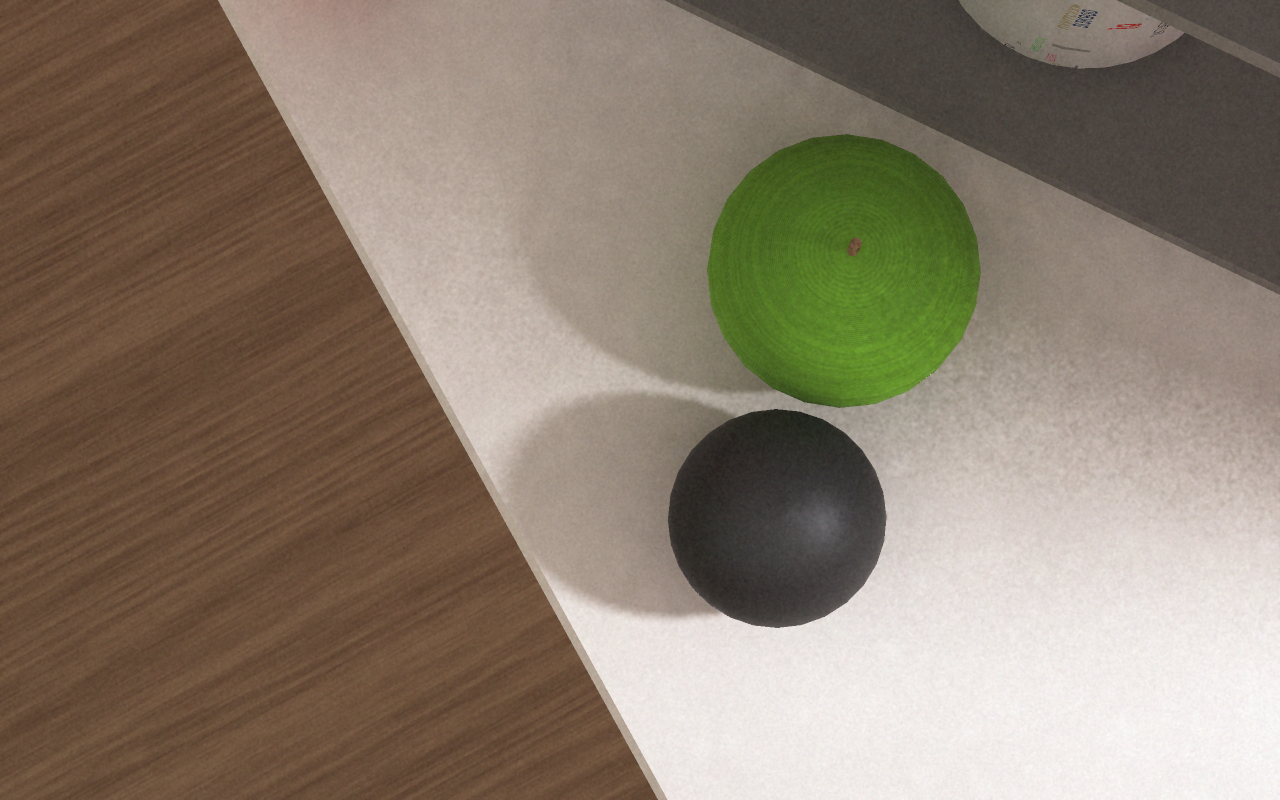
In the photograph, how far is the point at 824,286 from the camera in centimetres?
63.5

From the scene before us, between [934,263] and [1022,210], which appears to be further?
[1022,210]

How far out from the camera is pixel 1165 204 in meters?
0.69

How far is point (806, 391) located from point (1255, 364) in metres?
0.12

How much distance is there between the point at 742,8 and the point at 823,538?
137 mm

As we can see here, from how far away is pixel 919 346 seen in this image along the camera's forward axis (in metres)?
0.64

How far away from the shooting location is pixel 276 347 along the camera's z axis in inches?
57.27

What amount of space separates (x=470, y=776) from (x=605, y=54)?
0.79 m

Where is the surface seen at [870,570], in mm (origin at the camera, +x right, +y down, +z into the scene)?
(52, 39, 654)

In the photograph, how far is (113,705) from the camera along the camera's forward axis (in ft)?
4.71

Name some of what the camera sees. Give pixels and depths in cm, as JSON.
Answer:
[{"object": "ball", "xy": [777, 518], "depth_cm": 63.5}]

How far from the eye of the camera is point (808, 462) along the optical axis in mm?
640

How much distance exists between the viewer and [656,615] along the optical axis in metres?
0.68

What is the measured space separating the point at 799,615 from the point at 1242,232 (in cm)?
14.4

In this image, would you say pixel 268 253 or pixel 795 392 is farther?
pixel 268 253

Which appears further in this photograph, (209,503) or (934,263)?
(209,503)

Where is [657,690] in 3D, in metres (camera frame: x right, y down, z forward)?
(0.004, 0.069, 0.681)

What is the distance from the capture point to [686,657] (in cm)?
68.2
